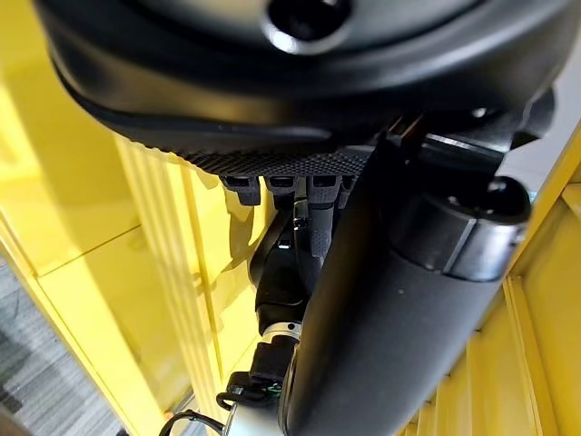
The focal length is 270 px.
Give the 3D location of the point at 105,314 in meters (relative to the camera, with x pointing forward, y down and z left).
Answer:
(0.596, 0.183, 0.422)

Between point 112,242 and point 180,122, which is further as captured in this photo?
point 112,242

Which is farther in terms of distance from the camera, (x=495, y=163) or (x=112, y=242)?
(x=112, y=242)

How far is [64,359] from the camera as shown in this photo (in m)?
0.707

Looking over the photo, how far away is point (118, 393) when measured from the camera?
0.680 metres

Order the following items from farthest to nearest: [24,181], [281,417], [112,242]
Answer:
[112,242]
[24,181]
[281,417]

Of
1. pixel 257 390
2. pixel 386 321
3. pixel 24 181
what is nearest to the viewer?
pixel 386 321

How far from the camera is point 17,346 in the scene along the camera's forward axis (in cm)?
61.1

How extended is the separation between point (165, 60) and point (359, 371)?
8.0cm

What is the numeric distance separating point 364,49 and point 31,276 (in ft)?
2.132

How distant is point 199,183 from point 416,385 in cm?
16.0

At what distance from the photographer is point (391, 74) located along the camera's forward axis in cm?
4.2

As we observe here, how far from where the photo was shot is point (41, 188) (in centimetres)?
44.4

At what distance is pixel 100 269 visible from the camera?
0.559m

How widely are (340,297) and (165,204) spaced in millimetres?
152

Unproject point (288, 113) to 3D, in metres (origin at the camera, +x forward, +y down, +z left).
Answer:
(0.051, -0.022, 0.002)

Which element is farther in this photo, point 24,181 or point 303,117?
point 24,181

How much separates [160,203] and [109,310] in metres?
0.563

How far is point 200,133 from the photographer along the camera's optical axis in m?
0.060

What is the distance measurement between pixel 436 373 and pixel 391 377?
0.036 feet

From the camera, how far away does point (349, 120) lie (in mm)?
52

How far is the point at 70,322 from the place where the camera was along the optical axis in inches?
21.36

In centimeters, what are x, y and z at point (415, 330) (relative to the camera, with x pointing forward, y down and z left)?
(6.1, 2.2, -2.6)
